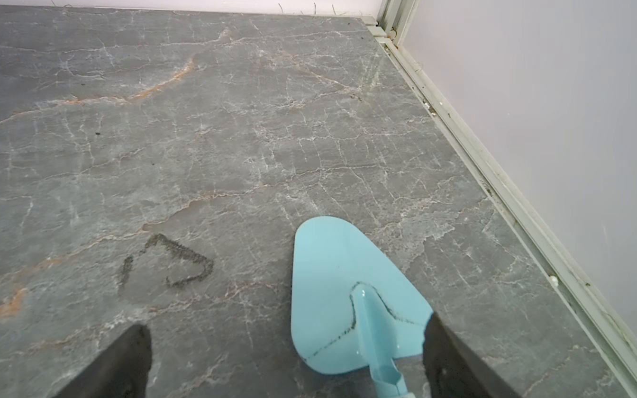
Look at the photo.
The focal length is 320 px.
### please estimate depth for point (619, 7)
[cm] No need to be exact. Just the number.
24

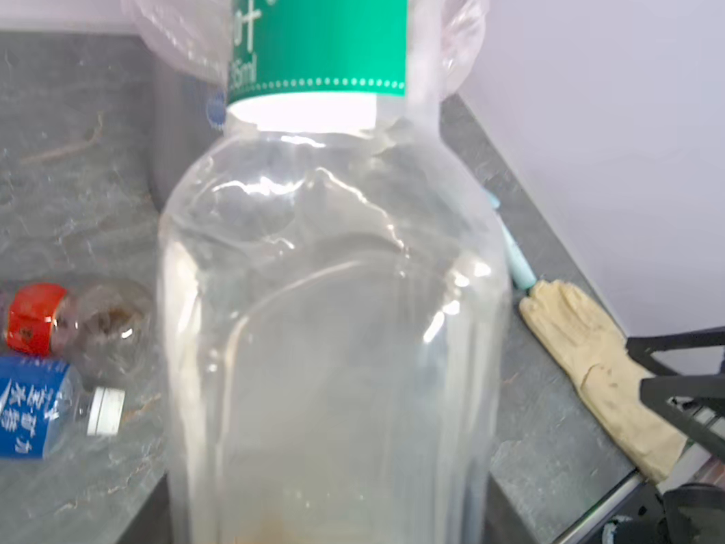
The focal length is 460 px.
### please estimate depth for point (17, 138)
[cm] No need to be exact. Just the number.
44

